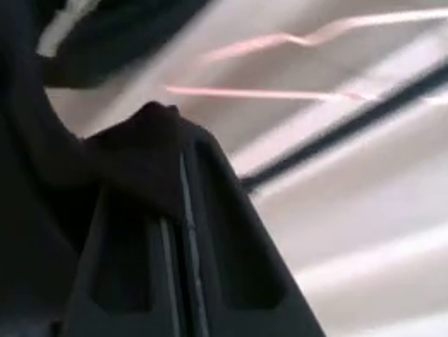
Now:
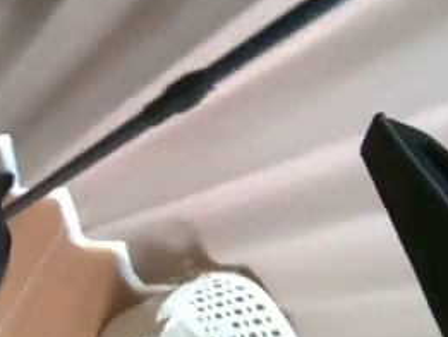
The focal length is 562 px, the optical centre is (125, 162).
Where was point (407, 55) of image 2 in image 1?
[426, 174]
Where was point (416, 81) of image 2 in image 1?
[435, 197]
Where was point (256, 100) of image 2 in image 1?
[284, 208]
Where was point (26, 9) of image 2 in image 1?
[75, 114]
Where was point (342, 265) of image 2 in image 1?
out of view
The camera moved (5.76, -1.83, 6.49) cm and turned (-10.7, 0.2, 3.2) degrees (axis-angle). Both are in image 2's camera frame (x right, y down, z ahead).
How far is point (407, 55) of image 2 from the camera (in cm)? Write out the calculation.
Match in image 1: (426, 174)
Lens distortion: small
Corrected for the turn = (426, 174) rotated by (10.7, -0.2, -3.2) degrees = (426, 51)
Disparity in x = 426 - 407 = 19 px
Pixels from centre = 426 - 125 = 301 px
Depth = (focal length × move right - pixels from centre × move ahead) / disparity = (562 × 5.76 - 301 × 6.49) / 19 = (3237.12 - 1953.49) / 19 = 1283.63 / 19 = 67.6 cm
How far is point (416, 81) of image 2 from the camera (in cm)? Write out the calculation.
Match in image 1: (435, 197)
Lens distortion: small
Corrected for the turn = (435, 197) rotated by (10.7, -0.2, -3.2) degrees = (434, 74)
Disparity in x = 434 - 416 = 18 px
Pixels from centre = 434 - 125 = 309 px
Depth = (focal length × move right - pixels from centre × move ahead) / disparity = (562 × 5.76 - 309 × 6.49) / 18 = (3237.12 - 2005.41) / 18 = 1231.71 / 18 = 68.4 cm
